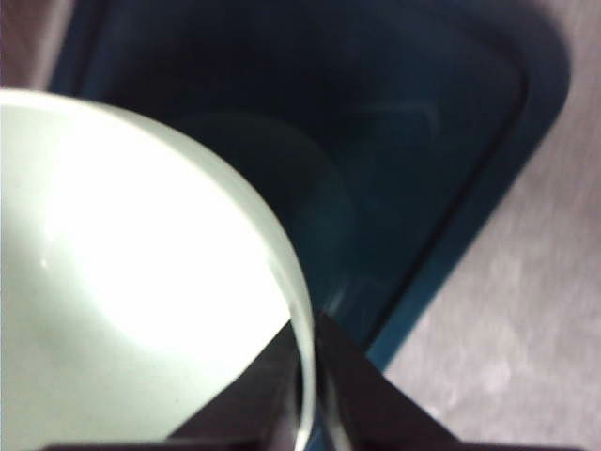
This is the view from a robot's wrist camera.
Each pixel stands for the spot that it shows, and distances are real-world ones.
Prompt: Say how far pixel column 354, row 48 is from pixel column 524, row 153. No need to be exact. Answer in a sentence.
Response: The straight-line distance between pixel column 354, row 48 and pixel column 524, row 153 is 6 cm.

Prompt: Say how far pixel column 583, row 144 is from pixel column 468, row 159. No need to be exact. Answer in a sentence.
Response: The straight-line distance between pixel column 583, row 144 and pixel column 468, row 159 is 4 cm.

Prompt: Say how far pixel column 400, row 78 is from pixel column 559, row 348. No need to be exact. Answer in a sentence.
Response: The straight-line distance between pixel column 400, row 78 and pixel column 559, row 348 is 11 cm.

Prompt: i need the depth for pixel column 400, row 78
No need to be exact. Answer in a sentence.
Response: From the lens, pixel column 400, row 78 is about 14 cm away.

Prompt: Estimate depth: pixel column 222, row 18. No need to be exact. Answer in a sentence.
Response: The distance from the camera to pixel column 222, row 18 is 14 cm.

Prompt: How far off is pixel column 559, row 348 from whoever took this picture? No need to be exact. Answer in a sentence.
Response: The range from the camera to pixel column 559, row 348 is 15 cm.

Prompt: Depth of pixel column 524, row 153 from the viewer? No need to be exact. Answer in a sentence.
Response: Pixel column 524, row 153 lies at roughly 14 cm from the camera.

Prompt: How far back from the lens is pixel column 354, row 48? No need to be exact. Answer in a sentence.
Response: The z-distance from the camera to pixel column 354, row 48 is 14 cm.

